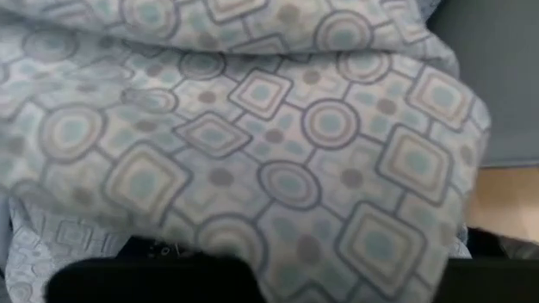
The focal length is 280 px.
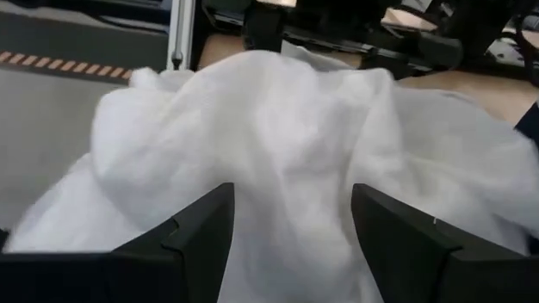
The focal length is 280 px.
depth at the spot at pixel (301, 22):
200 mm
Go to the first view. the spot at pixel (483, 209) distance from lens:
245 mm
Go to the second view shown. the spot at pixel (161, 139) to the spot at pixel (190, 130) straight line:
13 mm
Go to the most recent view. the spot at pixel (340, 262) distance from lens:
111 mm
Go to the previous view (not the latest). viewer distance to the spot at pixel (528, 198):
262 mm
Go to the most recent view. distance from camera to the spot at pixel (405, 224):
73 mm
